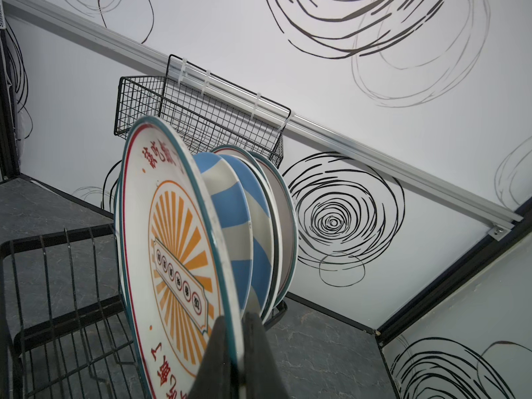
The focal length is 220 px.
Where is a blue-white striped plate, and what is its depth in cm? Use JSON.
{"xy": [259, 288], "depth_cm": 18.4}
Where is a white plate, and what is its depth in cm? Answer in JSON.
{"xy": [180, 290], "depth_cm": 15.8}
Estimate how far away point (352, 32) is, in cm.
39.7
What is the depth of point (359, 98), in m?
0.438
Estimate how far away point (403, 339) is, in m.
0.627
